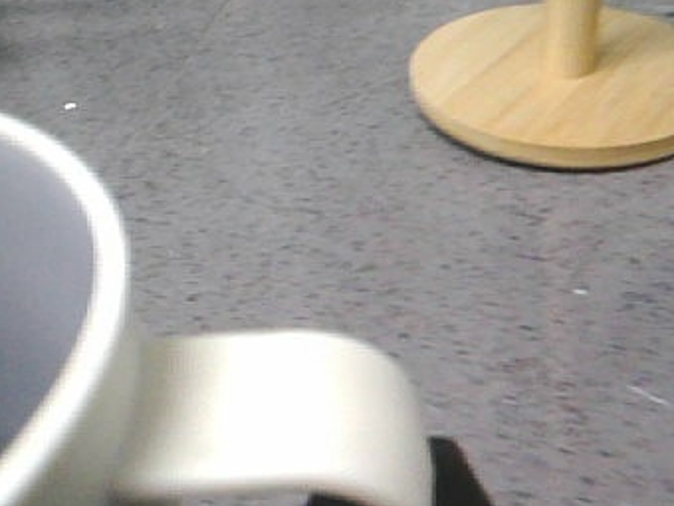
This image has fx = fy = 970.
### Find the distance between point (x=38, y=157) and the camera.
Looks like 9.6 cm.

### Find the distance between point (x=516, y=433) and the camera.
Looks like 24.5 cm.

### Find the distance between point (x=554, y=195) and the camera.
Looks like 33.7 cm.

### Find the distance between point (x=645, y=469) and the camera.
Looks like 23.2 cm.

